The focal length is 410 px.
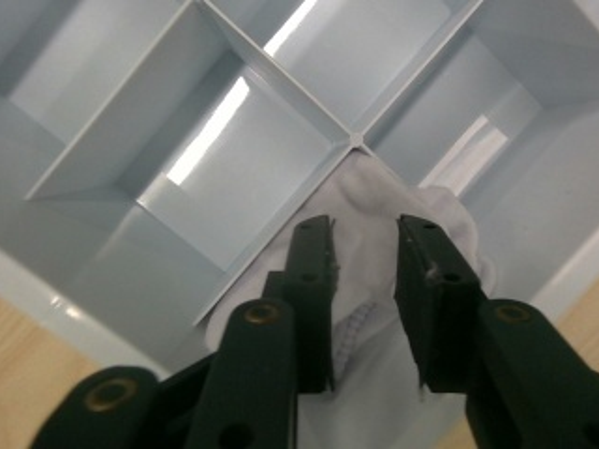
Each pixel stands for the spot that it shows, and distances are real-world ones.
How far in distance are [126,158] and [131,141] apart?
11mm

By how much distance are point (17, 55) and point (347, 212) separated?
144 mm

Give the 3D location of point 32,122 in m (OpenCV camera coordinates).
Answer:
(-0.102, -0.039, 0.162)

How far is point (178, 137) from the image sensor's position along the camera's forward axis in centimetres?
16.8

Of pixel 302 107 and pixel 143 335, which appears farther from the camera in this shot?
pixel 302 107

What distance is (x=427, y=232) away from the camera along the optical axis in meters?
0.091

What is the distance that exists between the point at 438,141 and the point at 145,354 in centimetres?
13.8

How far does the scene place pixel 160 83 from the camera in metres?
0.132

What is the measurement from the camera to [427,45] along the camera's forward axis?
0.515ft

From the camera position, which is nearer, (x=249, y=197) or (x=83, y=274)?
(x=83, y=274)

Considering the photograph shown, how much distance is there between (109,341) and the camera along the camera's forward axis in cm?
9.8

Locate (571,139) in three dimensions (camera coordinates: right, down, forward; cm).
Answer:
(9.4, -2.9, 13.4)

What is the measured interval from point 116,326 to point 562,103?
17.3cm

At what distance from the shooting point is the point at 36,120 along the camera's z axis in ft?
0.539

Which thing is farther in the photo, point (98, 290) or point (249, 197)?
point (249, 197)

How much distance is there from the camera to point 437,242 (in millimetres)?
86

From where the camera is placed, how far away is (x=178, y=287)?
13.9cm
